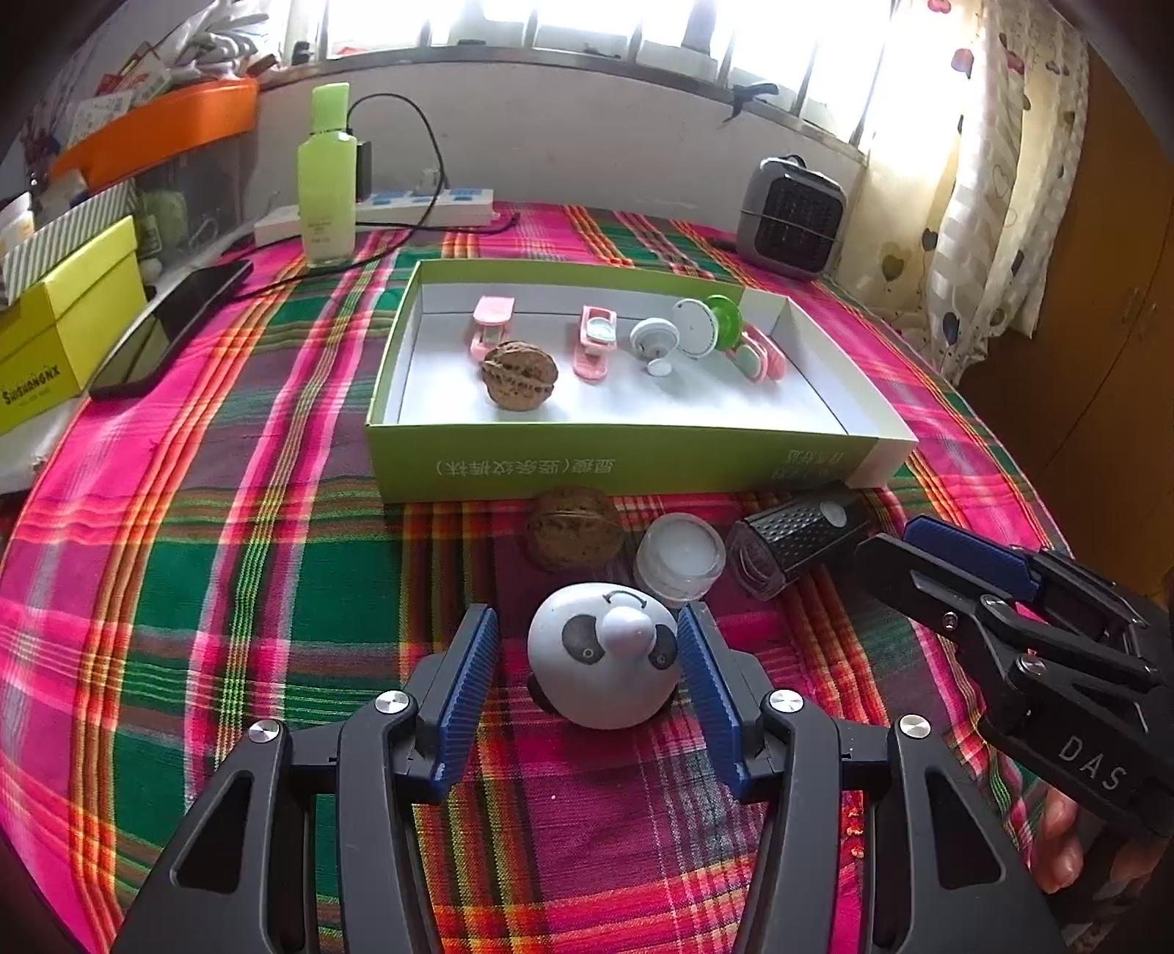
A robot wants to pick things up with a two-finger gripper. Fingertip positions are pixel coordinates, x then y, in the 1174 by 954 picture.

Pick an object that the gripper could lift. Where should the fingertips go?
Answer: [[438, 376], [602, 415]]

